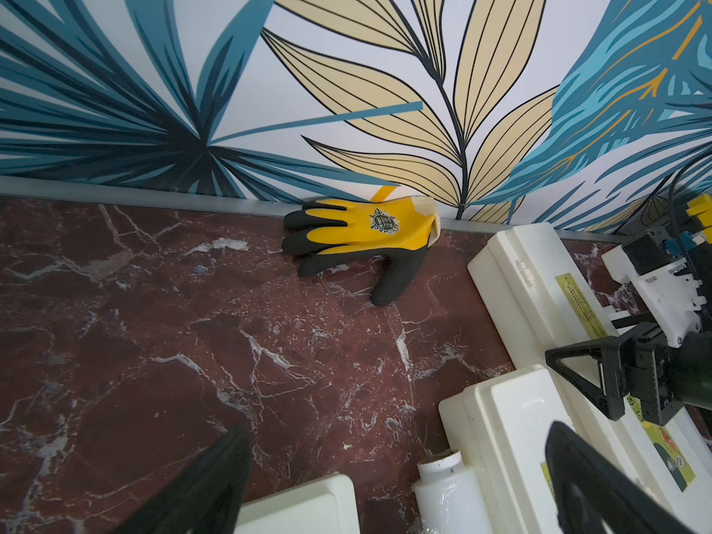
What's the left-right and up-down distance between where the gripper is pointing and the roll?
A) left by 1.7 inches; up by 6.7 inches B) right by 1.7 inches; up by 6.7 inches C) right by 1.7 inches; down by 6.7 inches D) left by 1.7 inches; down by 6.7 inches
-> C
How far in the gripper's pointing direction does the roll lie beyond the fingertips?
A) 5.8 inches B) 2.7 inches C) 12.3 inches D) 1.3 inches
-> B
